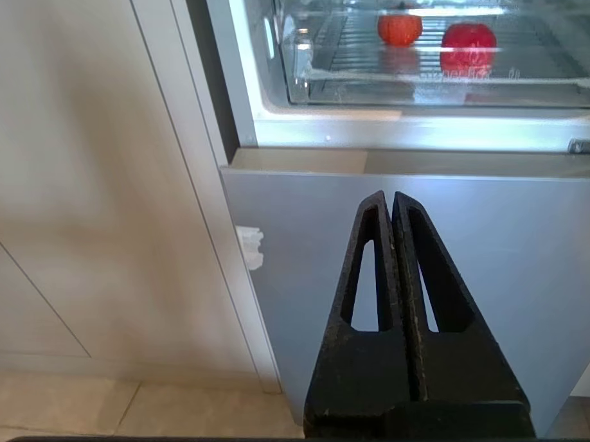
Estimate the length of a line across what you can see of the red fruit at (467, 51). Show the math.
True size ≈ 6.6 cm
Opposite edges: (467, 76), (469, 23)
Size in the image = √((469 - 467)² + (76 - 23)²) = 53 px
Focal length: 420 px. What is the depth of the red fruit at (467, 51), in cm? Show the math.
Depth = focal length · true size / size in the image = 420 · 6.6 / 53 = 52.3 cm
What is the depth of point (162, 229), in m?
0.77
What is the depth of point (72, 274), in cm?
88.7
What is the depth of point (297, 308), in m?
0.74
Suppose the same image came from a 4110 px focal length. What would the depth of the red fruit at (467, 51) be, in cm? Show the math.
Depth = focal length · true size / size in the image = 4110 · 6.6 / 53 = 511.8 cm
